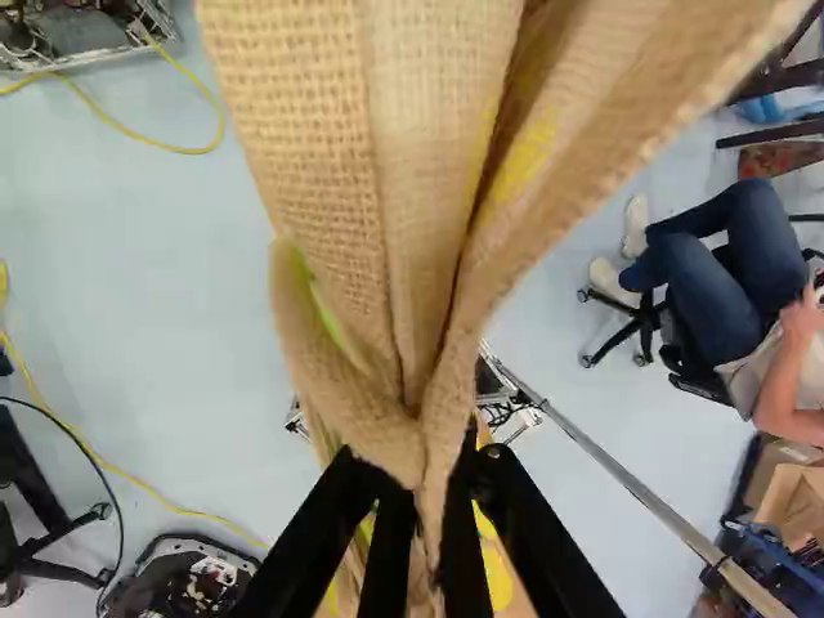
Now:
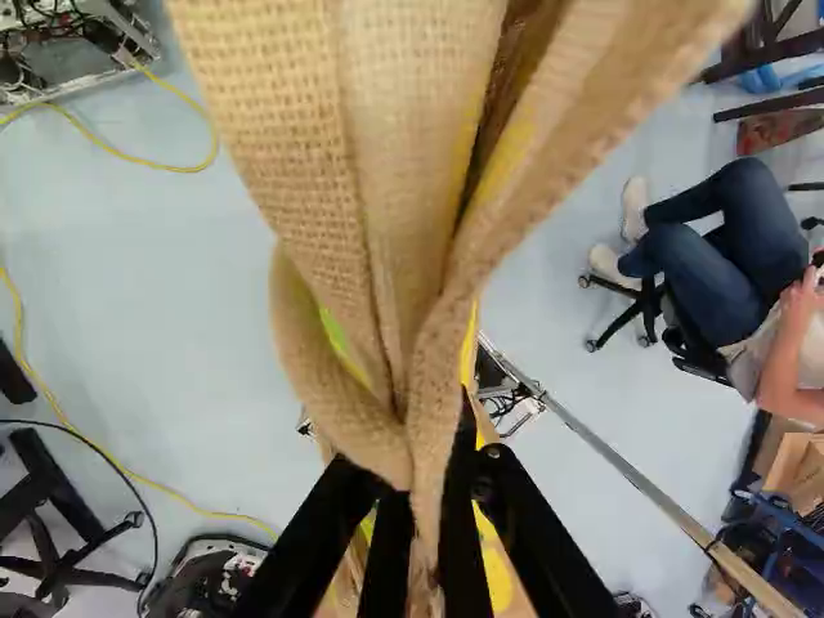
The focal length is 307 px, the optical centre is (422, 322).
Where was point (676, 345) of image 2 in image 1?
[673, 362]
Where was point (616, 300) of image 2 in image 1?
[613, 316]
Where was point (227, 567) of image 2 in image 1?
[194, 569]
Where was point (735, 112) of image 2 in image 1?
[738, 139]
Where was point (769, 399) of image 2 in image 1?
[766, 419]
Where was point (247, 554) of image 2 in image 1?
[217, 557]
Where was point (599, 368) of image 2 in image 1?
[596, 384]
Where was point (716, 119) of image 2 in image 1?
[718, 145]
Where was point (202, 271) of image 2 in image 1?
[197, 254]
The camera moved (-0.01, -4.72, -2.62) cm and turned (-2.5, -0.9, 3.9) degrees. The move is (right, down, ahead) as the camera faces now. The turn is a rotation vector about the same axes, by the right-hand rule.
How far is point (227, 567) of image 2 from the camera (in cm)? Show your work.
In image 1: (194, 569)
Lens distortion: small
Corrected for the turn = (194, 569) rotated by (2.5, 0.9, -3.9) degrees = (225, 559)
Shift in y = 559 - 567 = -8 px, too small to triangulate
Depth ~ 135.3 cm
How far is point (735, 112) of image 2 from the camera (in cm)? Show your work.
In image 1: (738, 139)
Lens distortion: too large to triangulate
Depth ~ 130.6 cm
